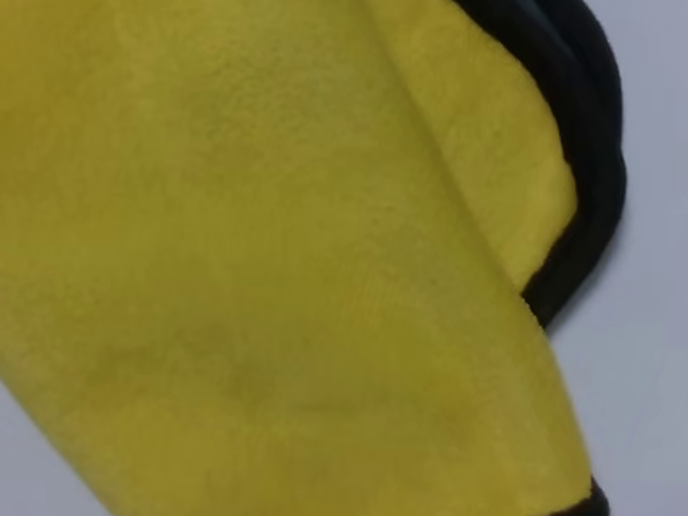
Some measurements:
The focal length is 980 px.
| the surface at (103, 320) to the surface at (21, 236) dist | 2.5 centimeters. |
| Euclidean distance the surface at (339, 420) to the surface at (323, 39) | 8.3 centimeters. |
| the surface at (21, 236) distance from lens | 20.6 centimeters. |
| depth at the surface at (630, 200) | 26.1 centimeters. |
| the surface at (103, 320) depth from viewpoint | 20.9 centimeters. |
| spatial distance the surface at (314, 391) to the surface at (342, 113) | 6.1 centimeters. |
